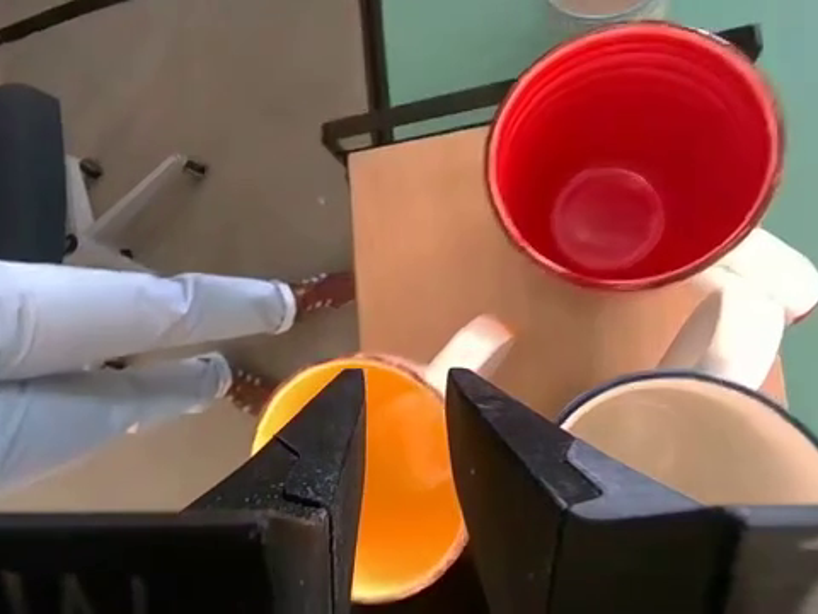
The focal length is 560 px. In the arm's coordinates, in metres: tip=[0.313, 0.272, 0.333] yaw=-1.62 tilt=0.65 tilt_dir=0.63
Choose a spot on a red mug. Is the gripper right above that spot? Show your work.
Red mug: pixel (633, 154)
Where the gripper would land: (544, 388)
Gap right in the image ≈ 0.045 m
Gap up in the image ≈ 0.103 m
Image right, in the arm's axes = (cos(yaw), sin(yaw)) = (cos(-1.62), sin(-1.62)) = (-0.049, -0.999)
Image up, in the arm's axes = (-sin(yaw), cos(yaw)) = (0.999, -0.049)
Move = gap right × image right + gap up × image up = 0.045 × (-0.049, -0.999) + 0.103 × (0.999, -0.049) = (0.101, -0.050) m
Target = tip + move = (0.313, 0.272) + (0.101, -0.050) = (0.414, 0.222) m
Length of the move = √(0.101² + (-0.050)²) = 0.113 m
Lined up (within 0.02 m)? 0.113 ≥ 0.02, so no
